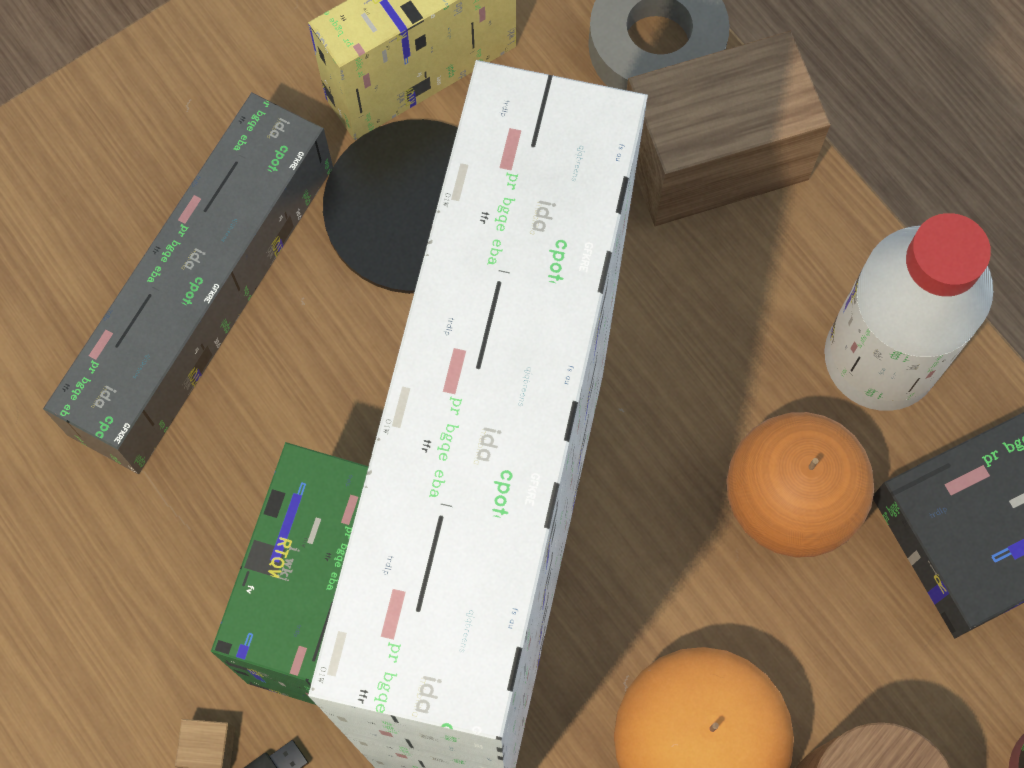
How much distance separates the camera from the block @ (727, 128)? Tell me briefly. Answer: Approximately 29.0 inches.
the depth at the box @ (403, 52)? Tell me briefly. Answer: 29.6 inches from the camera.
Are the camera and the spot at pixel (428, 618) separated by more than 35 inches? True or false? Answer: False.
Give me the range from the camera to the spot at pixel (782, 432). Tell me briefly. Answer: I'd estimate 27.5 inches.
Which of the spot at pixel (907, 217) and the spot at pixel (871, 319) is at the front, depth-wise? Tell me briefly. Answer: The closer one is the spot at pixel (871, 319).
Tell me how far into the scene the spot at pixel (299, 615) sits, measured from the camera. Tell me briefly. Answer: The camera is 25.0 inches from the spot at pixel (299, 615).
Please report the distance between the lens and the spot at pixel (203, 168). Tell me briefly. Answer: Roughly 29.5 inches from the viewpoint.
